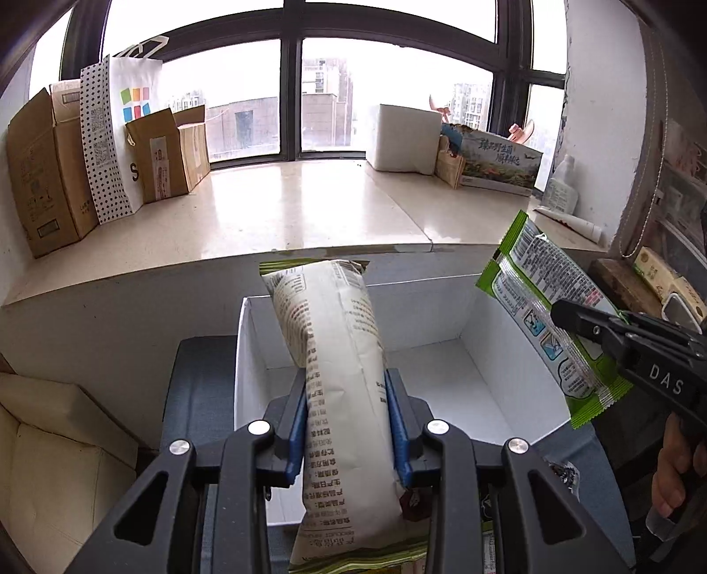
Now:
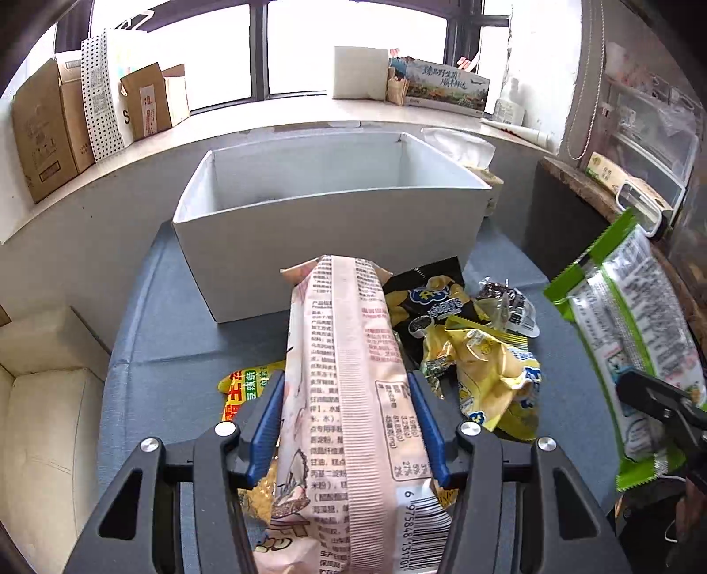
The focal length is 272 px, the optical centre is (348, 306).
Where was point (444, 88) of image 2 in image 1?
[498, 165]
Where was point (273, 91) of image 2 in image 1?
[305, 148]
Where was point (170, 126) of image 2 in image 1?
[186, 191]
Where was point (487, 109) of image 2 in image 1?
[536, 186]
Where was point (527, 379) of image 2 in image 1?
out of view
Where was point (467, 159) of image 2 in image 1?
hidden
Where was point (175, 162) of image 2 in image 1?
[194, 281]
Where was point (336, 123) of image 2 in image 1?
[404, 247]
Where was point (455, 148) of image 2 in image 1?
hidden
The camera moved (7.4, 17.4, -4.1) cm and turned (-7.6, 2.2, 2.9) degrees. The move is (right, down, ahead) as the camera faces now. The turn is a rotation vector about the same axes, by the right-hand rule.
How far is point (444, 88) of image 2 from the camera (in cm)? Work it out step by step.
In image 1: (498, 165)
Lens distortion: too large to triangulate
Estimated depth ≈ 57.1 cm
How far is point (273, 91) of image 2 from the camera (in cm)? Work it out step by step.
In image 1: (305, 148)
Lens distortion: too large to triangulate
Estimated depth ≈ 69.5 cm
